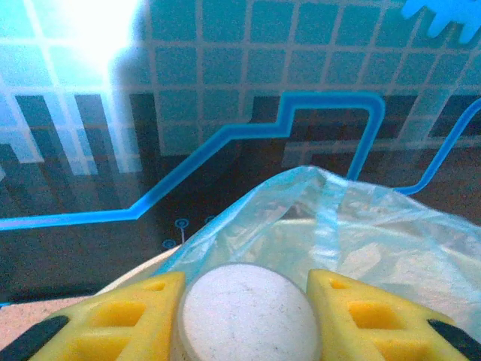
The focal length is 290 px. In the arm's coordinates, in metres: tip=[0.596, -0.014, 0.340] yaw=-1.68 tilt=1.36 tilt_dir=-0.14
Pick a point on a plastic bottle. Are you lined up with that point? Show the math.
Plastic bottle: at (248, 323)
Where the gripper would land if it went straight down: (244, 287)
Offset right in the picture ≈ -0.001 m
Offset up in the picture ≈ -0.018 m
Picture right, in the arm's axes = (cos(yaw), sin(yaw)) = (cos(-1.68), sin(-1.68)) = (-0.109, -0.994)
Picture up, in the arm's axes = (-sin(yaw), cos(yaw)) = (0.994, -0.109)
Move = offset right × picture right + offset up × picture up = -0.001 × (-0.109, -0.994) + (-0.018) × (0.994, -0.109) = (-0.018, 0.003) m
Target = tip + move = (0.596, -0.014) + (-0.018, 0.003) = (0.578, -0.011) m
Distance to move = √((-0.018)² + 0.003²) = 0.018 m
Lined up (within 0.02 m)? 0.018 < 0.02, so yes
